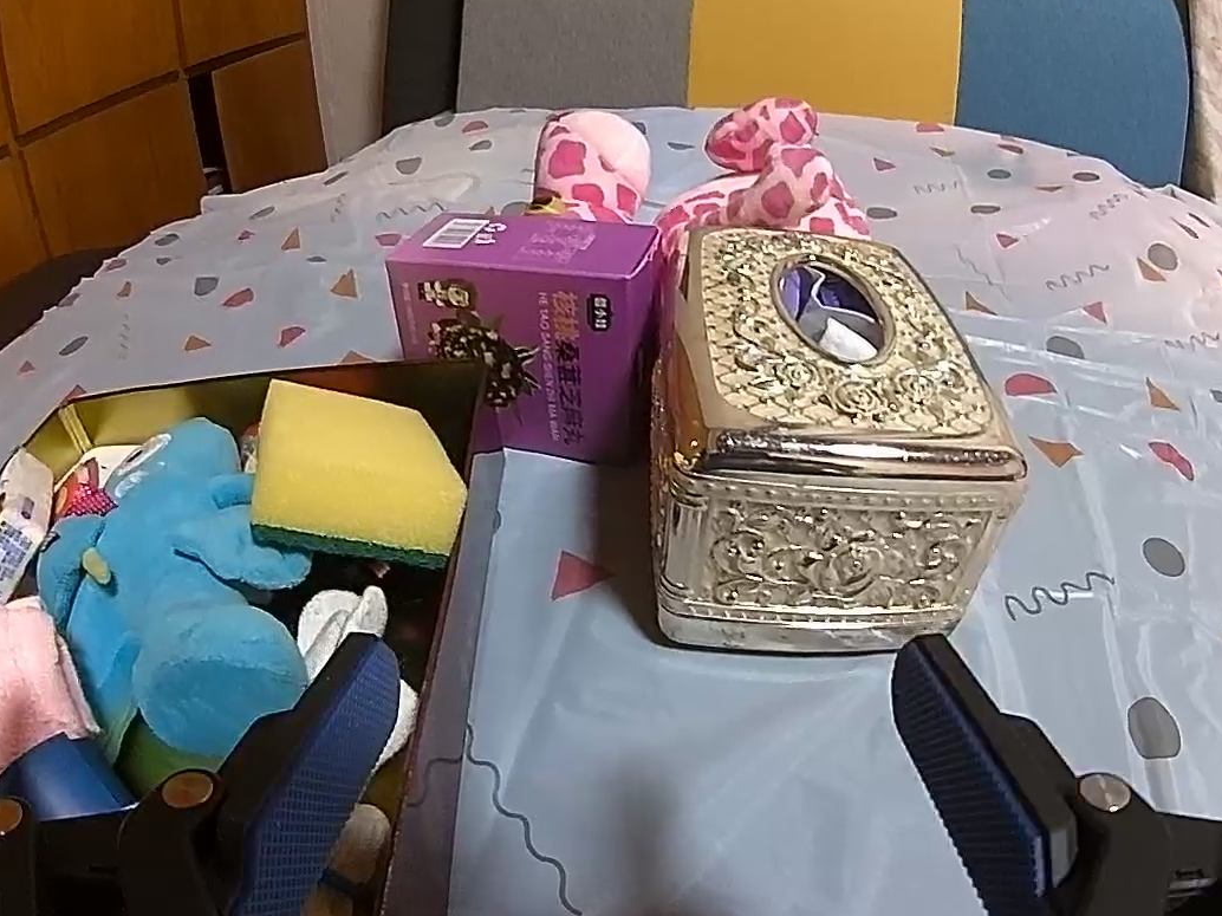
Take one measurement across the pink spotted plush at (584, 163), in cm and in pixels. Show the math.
Actual size ≈ 6.5 cm
Opposite edges: (537, 159), (650, 170)
Size in the image = √((650 − 537)² + (170 − 159)²) = 114 px
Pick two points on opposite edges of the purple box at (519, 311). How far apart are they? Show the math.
Actual size ≈ 11.2 cm
Opposite edges: (507, 447), (528, 215)
Size in the image = √((528 − 507)² + (447 − 215)²) = 233 px
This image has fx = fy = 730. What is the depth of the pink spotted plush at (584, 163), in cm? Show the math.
Depth = focal length × actual size ÷ size in the image = 730 × 6.5 ÷ 114 = 41.6 cm
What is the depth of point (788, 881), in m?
0.186
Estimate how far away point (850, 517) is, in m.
0.214
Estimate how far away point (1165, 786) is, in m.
0.197
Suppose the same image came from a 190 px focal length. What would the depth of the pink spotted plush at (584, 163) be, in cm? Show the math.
Depth = focal length × actual size ÷ size in the image = 190 × 6.5 ÷ 114 = 10.8 cm
